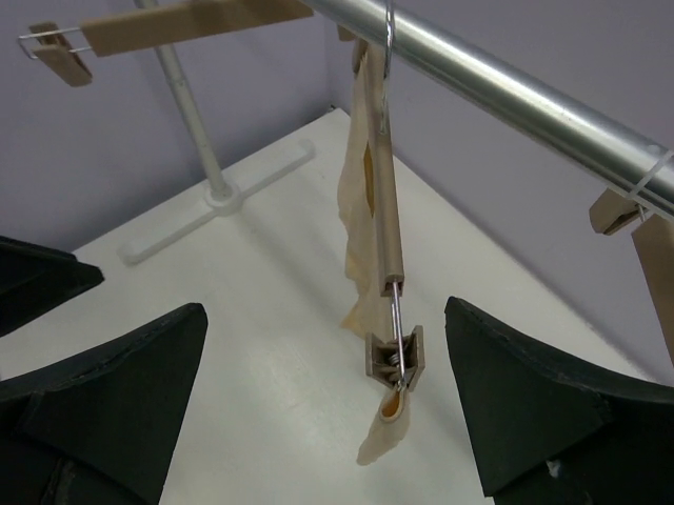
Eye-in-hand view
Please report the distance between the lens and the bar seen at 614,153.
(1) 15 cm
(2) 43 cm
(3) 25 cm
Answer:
1
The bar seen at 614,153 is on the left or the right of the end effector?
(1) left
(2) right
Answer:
2
